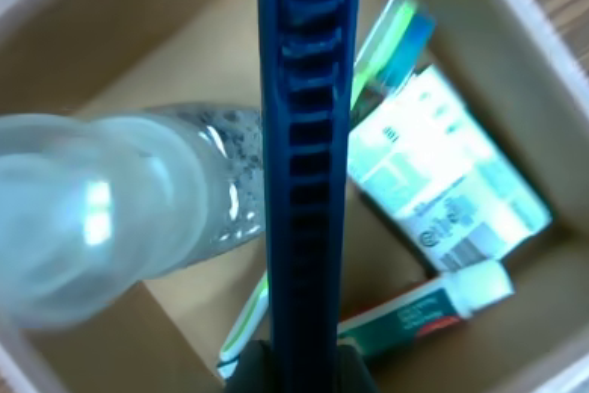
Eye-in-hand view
Width across the white printed packet, please.
5.2 centimeters
Please tell me how long the white printed packet is.
8.4 centimeters
From this vantage point, how far off is the white printed packet?
20.7 centimeters
